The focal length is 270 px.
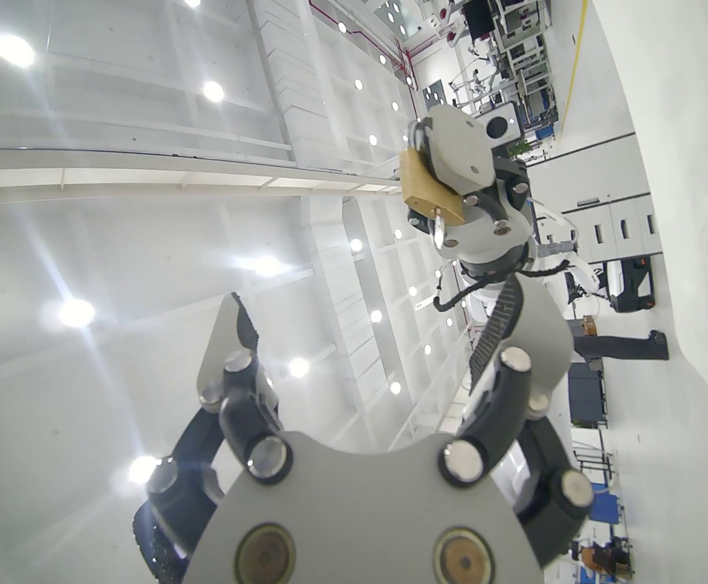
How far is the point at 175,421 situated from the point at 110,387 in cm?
75.6

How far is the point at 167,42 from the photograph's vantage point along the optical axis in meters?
3.21

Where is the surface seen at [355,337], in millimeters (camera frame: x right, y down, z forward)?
(-57, 1096, 4847)

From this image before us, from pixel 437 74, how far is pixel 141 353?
316.18 inches

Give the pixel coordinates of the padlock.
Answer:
[428, 185]

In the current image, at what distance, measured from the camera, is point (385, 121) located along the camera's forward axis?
6.53m

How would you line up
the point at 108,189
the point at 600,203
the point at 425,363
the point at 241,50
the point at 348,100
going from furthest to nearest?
the point at 425,363 → the point at 348,100 → the point at 241,50 → the point at 108,189 → the point at 600,203

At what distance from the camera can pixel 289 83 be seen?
4261mm

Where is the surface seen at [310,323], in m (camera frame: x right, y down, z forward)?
(-0.799, 0.769, 4.407)

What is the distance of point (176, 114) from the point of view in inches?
128.78

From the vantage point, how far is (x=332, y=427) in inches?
174.34

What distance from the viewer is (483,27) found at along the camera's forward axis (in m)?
3.62

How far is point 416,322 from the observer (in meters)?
6.46

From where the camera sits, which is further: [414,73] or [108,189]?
[414,73]

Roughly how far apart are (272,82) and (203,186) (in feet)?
8.27

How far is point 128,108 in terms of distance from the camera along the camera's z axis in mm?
2865

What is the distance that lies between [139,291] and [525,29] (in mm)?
6439

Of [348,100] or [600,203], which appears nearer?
[600,203]
